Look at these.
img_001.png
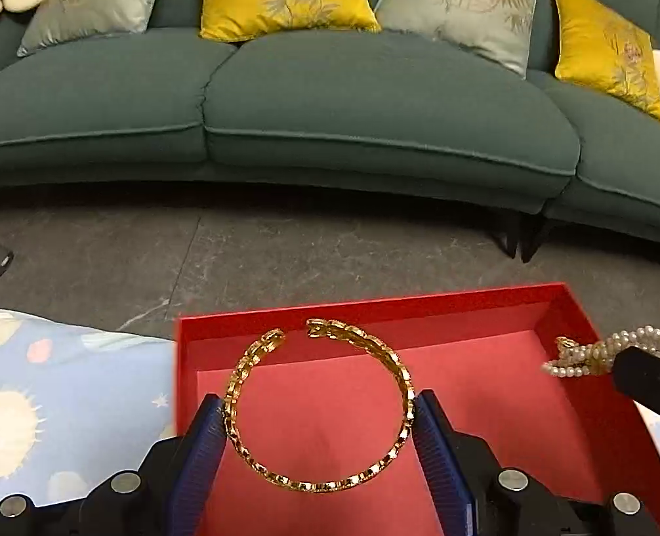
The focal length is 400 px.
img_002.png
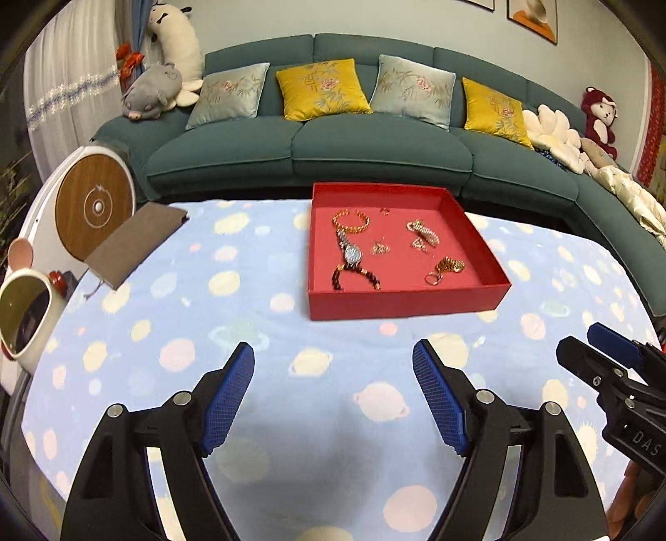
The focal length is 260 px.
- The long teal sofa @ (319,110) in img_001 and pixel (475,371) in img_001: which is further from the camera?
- The long teal sofa @ (319,110) in img_001 is deeper.
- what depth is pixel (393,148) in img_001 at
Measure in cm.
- Maybe 64.9 cm.
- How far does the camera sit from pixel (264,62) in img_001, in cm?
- Maybe 67.4 cm.
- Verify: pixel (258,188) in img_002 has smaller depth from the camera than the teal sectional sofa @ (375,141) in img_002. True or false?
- False
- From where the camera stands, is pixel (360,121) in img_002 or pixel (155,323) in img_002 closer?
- Pixel (155,323) in img_002 is nearer.
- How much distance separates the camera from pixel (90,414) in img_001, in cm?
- Around 18.9 cm.
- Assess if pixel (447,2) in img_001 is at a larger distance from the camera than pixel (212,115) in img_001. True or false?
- True
